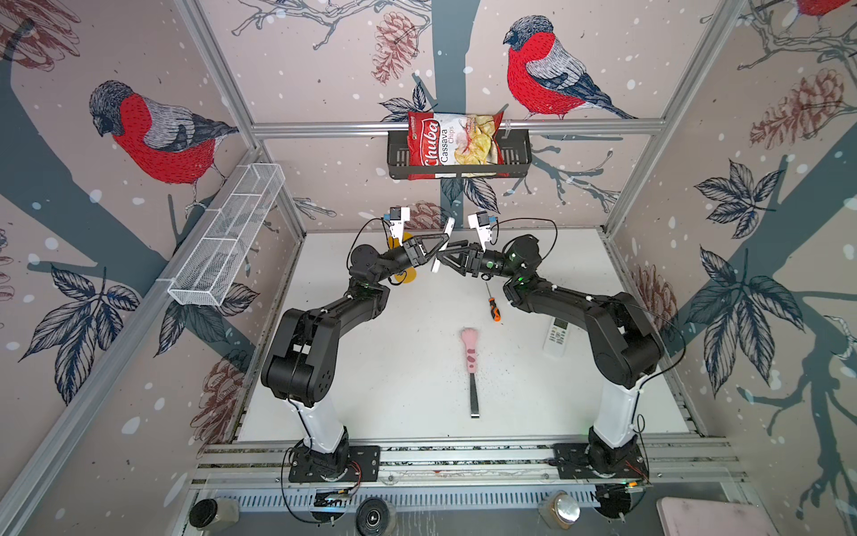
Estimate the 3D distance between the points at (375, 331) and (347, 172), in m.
0.535
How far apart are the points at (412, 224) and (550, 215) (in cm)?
52.8
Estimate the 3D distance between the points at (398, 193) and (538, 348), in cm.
68.9
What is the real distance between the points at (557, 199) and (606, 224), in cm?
24.3
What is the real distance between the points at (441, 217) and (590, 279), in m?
0.573
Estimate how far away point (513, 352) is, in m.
0.926
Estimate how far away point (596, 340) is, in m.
0.532
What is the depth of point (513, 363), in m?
0.902
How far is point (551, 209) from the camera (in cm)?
122.4
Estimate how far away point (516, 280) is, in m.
0.730
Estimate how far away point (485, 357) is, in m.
0.920
